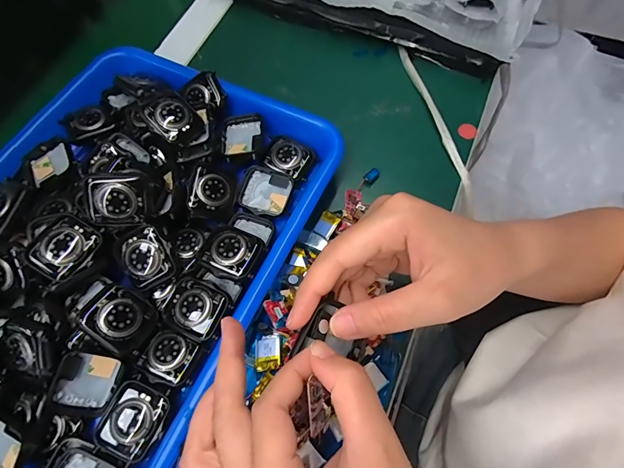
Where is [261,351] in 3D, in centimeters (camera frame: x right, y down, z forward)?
(-3.5, 8.1, 25.4)

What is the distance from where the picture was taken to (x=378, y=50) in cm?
37.8

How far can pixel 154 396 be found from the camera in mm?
229

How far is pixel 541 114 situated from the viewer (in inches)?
25.73

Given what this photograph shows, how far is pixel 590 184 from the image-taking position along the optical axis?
0.604m

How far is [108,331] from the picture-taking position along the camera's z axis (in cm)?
22.9

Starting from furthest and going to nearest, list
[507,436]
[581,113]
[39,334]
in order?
[581,113], [507,436], [39,334]

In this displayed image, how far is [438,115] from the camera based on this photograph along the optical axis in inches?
13.28

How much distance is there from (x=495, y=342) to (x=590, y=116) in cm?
54.7

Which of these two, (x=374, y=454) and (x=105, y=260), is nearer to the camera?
(x=374, y=454)

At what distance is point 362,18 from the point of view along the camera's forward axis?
364 millimetres

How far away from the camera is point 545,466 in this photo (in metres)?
0.212

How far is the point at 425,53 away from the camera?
367 mm

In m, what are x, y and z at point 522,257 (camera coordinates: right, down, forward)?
(0.114, 0.013, 0.198)

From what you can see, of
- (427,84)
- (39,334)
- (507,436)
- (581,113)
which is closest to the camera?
(39,334)

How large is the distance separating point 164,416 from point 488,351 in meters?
0.259

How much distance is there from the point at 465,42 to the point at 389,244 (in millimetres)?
255

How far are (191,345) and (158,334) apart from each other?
0.024 meters

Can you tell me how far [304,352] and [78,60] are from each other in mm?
1154

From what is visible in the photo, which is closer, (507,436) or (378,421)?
(378,421)

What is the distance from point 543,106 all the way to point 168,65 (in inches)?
24.99

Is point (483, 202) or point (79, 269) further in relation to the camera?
point (483, 202)

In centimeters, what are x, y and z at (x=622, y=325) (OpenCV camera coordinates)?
(18.9, 5.6, 22.4)
